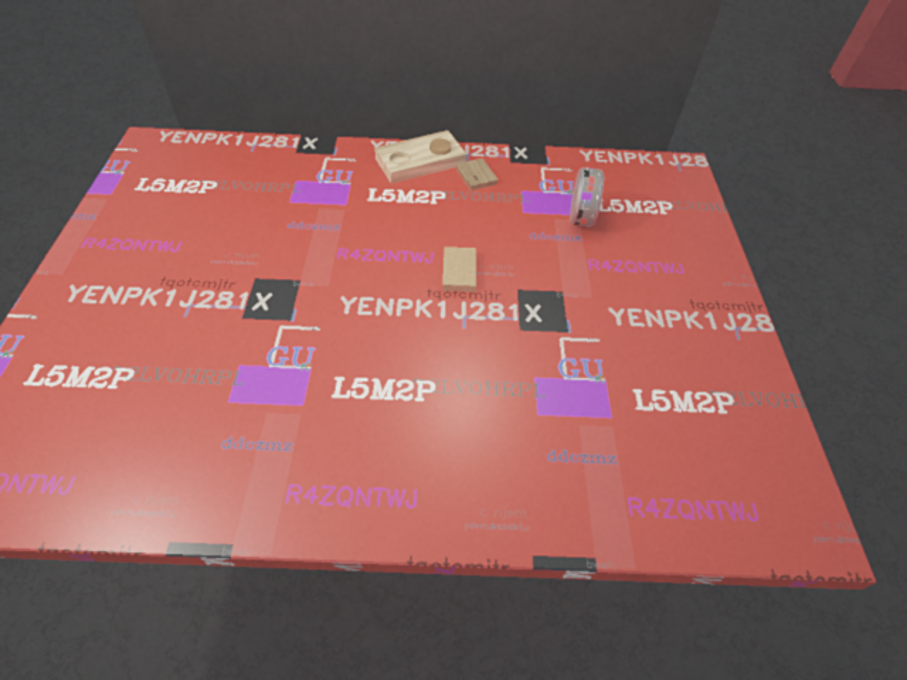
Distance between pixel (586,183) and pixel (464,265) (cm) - 21.4 cm
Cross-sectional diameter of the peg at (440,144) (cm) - 3.7 cm
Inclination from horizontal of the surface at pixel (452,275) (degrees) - 0°
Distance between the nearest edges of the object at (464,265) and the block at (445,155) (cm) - 18.2 cm
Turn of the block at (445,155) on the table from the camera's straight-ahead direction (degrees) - 62°
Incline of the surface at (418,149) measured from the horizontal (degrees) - 1°
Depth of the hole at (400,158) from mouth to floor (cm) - 1.1 cm
